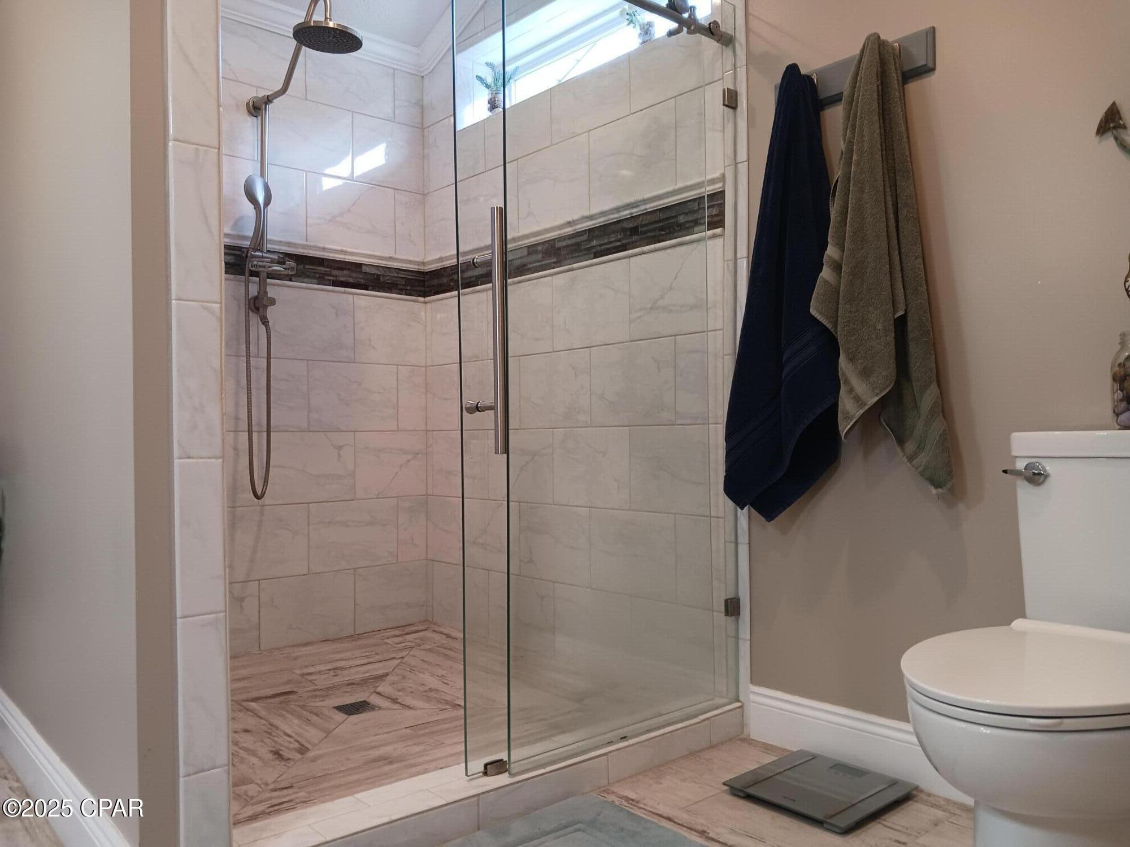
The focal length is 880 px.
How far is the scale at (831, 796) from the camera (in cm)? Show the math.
Edges: (725, 782), (914, 789)
Real size ≈ 41.9 cm
Size in the image = sqrt((914 - 725)^2 + (789 - 782)^2) = 189 px
Distance = focal length * real size / size in the image = 880 * 41.9 / 189 = 195.1 cm
